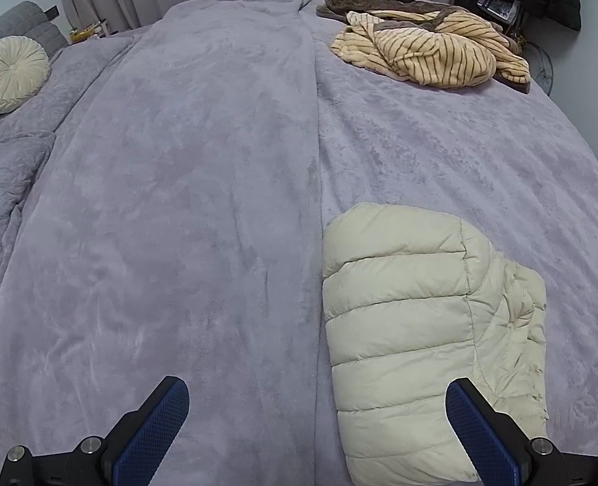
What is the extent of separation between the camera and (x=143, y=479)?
6.3 cm

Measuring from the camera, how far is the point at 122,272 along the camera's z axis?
0.376 meters

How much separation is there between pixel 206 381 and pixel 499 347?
0.346 meters

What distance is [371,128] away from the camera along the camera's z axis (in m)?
0.508

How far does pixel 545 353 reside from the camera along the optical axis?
0.283 m

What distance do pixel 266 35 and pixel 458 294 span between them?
2.557 feet

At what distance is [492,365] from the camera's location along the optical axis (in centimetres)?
28.1

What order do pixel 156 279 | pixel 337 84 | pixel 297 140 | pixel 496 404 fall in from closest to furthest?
pixel 496 404 → pixel 156 279 → pixel 297 140 → pixel 337 84

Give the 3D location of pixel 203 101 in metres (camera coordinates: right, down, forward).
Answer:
(-0.191, -0.286, 0.549)

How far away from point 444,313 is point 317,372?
0.160 metres

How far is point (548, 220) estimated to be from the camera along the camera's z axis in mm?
399

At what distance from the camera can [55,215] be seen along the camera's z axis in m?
0.457

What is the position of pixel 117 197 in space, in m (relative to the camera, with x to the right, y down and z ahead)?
(-0.307, -0.087, 0.457)

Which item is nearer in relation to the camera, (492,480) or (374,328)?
(492,480)

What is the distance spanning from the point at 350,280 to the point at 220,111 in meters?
0.405

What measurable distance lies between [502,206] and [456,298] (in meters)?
0.209

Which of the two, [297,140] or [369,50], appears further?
[369,50]

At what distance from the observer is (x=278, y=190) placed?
0.434m

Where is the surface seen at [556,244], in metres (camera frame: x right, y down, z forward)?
(0.420, -0.017, 0.378)

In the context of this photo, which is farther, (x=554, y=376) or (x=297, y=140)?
(x=297, y=140)

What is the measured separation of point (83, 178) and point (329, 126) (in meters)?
0.480

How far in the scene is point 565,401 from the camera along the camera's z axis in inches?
10.34

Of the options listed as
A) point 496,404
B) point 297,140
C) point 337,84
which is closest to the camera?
point 496,404
